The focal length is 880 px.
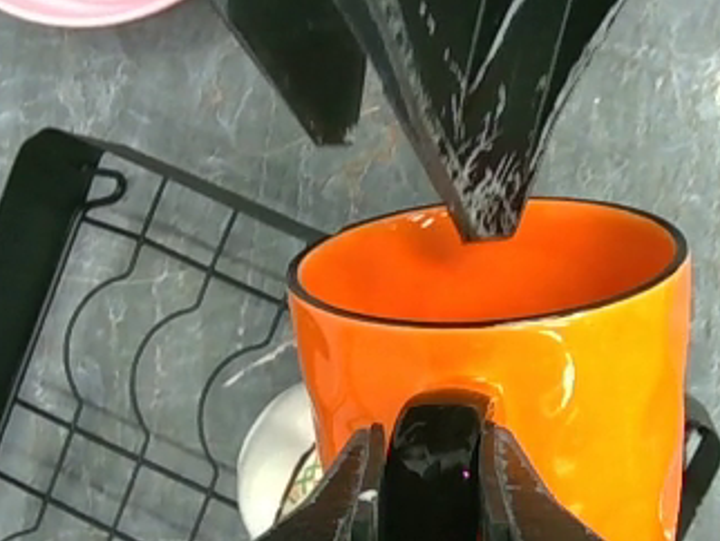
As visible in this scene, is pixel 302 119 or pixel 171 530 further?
pixel 171 530

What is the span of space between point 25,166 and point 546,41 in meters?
0.248

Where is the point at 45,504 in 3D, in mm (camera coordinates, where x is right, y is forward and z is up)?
(-143, 408, -108)

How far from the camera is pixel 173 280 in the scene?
41.2 centimetres

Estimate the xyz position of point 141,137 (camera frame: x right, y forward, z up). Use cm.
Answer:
(-9.8, 41.5, 6.0)

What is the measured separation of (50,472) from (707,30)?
0.350 m

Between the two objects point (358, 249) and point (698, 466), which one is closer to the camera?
point (358, 249)

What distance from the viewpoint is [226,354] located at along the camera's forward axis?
1.328 ft

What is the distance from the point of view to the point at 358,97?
239 mm

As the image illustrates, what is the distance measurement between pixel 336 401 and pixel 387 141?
0.739 feet

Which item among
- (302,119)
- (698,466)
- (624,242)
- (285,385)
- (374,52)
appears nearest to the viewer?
(374,52)

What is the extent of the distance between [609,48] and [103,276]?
248 mm

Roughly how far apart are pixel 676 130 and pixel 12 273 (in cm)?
27.9

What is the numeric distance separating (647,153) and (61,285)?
0.864 ft

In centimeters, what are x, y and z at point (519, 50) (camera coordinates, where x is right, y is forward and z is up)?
(3.0, 16.7, 4.1)

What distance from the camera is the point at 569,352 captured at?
15.3 cm

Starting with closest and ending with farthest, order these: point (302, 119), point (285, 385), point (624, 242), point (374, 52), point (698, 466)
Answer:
1. point (374, 52)
2. point (624, 242)
3. point (302, 119)
4. point (698, 466)
5. point (285, 385)

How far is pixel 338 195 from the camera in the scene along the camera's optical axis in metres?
0.390

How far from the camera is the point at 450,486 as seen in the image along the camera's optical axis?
0.130 meters

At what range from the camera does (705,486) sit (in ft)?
0.911

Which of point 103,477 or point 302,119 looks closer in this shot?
point 302,119

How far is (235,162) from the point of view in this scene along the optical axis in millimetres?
403

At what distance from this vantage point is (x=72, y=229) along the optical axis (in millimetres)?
401
